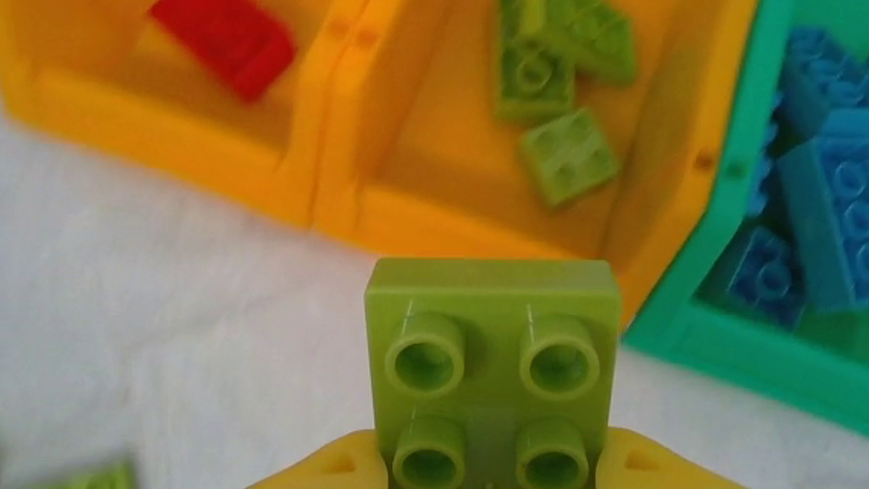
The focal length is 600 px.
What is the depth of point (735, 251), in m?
0.241
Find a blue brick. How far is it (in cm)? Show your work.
Position in the image: (843, 214)
Endpoints: (828, 138), (868, 309)
Size in pixels = sqrt((868 - 828)**2 + (309 - 138)**2) = 176 px
True size ~ 6.6 cm
Distance from the camera = focal length * true size / size in pixels = 600 * 6.6 / 176 = 22.5 cm
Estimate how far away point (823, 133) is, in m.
0.229
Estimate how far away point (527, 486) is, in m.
0.076
